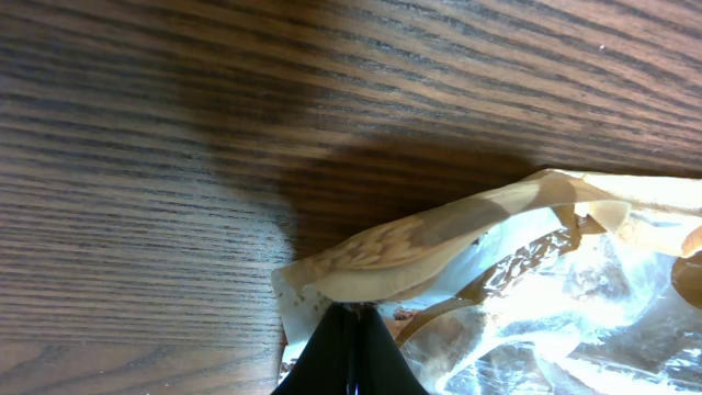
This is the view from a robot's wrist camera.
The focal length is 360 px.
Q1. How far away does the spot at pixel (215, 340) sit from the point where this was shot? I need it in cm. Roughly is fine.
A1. 12 cm.

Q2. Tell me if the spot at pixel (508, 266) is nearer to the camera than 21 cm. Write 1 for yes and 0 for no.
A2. 1

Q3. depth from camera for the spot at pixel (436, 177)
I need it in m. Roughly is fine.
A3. Around 0.09 m.

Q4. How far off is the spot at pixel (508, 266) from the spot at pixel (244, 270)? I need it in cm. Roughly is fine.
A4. Looks like 7 cm.

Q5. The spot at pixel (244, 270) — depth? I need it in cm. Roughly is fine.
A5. 10 cm from the camera.

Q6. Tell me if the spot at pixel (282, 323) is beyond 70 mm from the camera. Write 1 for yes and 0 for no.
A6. 1

